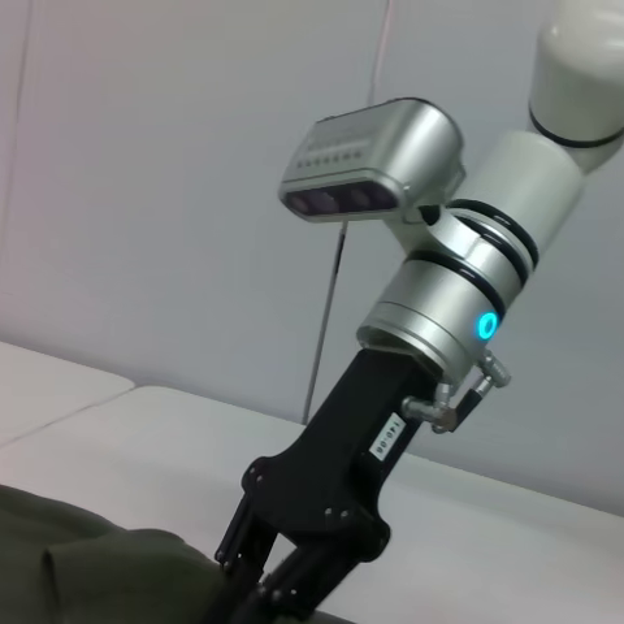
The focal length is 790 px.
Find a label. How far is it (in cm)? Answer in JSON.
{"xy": [393, 428], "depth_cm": 36.7}
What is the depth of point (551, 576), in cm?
59.1
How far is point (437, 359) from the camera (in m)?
0.37
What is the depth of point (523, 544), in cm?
63.9
